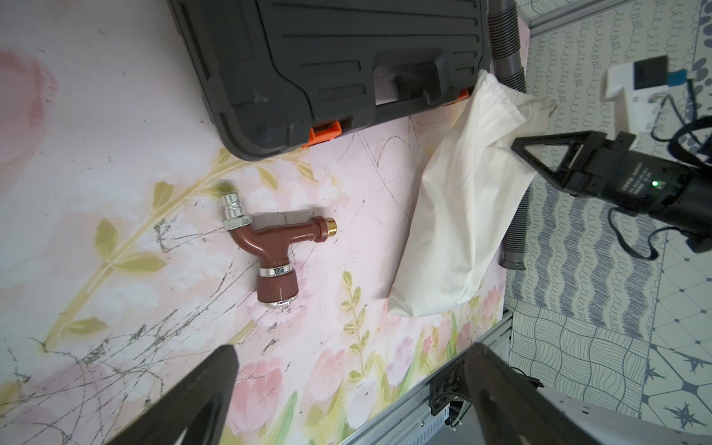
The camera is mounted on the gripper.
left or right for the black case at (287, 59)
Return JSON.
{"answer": "left"}
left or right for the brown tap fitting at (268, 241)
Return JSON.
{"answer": "left"}
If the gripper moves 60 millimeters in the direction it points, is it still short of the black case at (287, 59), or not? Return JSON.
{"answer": true}
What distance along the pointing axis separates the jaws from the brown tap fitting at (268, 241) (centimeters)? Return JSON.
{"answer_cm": 13.4}
